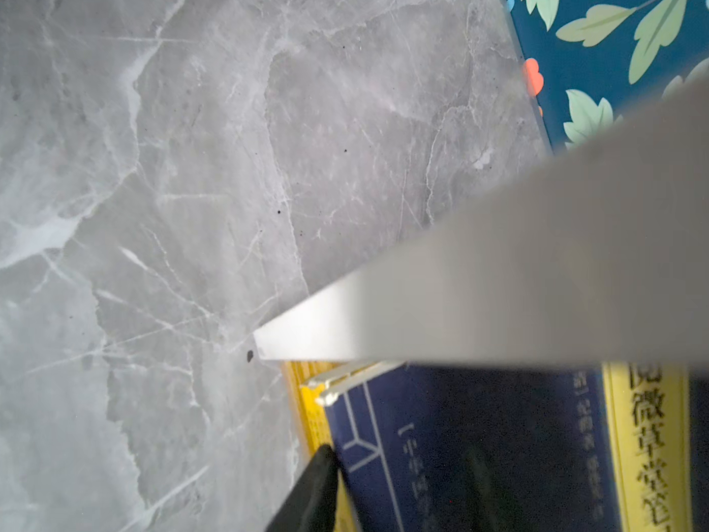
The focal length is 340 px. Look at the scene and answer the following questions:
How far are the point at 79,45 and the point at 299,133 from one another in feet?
0.293

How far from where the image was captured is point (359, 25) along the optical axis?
0.698 feet

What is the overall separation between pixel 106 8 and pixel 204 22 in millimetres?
37

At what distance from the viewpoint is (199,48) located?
172mm

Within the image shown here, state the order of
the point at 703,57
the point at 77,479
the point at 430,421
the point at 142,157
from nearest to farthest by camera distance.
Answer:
the point at 430,421, the point at 77,479, the point at 142,157, the point at 703,57

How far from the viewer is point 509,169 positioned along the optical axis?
0.814ft

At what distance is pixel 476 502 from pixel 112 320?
0.139 m

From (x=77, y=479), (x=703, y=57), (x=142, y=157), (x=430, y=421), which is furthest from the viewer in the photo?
(x=703, y=57)

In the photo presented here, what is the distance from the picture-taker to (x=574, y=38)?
268 mm

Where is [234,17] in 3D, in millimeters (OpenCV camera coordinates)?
(-59, -118, 182)

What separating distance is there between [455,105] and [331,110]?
0.317 feet

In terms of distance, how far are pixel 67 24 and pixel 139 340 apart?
122 mm

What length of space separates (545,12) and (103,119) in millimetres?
338

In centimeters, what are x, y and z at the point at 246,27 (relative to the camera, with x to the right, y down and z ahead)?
(-5.4, -11.4, 18.3)

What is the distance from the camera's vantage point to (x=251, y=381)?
0.156m

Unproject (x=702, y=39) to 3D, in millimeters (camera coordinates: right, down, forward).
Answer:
(233, -143, 200)

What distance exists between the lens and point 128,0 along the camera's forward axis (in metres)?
0.164

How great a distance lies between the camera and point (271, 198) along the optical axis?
6.82 inches

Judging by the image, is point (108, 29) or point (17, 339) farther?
point (108, 29)

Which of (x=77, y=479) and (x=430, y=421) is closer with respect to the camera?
(x=430, y=421)

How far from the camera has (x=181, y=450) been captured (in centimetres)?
14.3

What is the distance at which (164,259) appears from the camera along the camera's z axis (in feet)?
0.499
